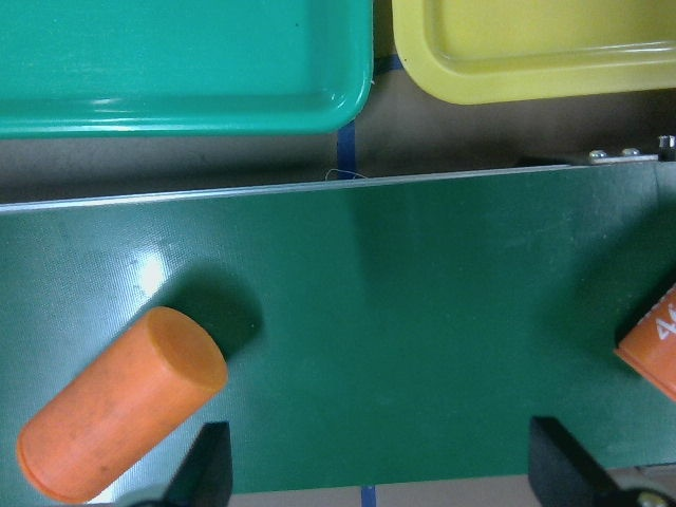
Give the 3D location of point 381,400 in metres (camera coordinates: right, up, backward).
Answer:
(0.020, -0.069, -0.231)

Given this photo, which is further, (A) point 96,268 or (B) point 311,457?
(B) point 311,457

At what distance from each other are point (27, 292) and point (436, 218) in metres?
0.183

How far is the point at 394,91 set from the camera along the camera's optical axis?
267 mm

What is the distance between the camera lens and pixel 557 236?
214 mm

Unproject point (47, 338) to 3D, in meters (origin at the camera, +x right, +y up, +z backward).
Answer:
(-0.133, -0.039, -0.223)

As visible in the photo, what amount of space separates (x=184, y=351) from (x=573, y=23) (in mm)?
253

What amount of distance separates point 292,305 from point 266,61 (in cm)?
13.3

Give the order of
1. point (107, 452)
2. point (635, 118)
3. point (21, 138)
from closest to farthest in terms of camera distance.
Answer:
point (107, 452)
point (21, 138)
point (635, 118)

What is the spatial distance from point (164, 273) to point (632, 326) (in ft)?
0.698

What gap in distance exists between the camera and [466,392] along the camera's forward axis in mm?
231

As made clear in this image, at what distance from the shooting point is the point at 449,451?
9.36 inches

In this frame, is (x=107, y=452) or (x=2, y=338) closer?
(x=107, y=452)

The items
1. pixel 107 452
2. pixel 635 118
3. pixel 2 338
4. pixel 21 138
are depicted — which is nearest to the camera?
pixel 107 452

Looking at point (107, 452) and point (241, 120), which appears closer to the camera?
point (107, 452)

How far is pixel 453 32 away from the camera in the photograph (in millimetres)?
258

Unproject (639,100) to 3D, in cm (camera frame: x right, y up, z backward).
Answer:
(16.5, 8.4, -26.9)

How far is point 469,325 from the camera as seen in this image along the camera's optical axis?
22.3 cm

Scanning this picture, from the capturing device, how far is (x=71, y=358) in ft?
0.738

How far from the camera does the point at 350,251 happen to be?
8.46 inches

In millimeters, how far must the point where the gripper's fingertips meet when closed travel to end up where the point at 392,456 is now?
89

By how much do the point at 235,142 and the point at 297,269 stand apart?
3.82 inches

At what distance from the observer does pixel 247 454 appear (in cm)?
23.7

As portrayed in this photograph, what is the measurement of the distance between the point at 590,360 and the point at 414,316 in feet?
0.281

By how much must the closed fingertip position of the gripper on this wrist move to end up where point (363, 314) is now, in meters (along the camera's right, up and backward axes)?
(-0.001, 0.030, -0.061)

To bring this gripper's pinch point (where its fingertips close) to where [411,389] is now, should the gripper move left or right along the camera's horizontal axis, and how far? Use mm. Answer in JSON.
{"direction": "right", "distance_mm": 22}

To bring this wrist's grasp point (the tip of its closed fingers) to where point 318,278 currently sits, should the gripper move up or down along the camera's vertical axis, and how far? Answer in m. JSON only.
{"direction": "up", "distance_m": 0.047}
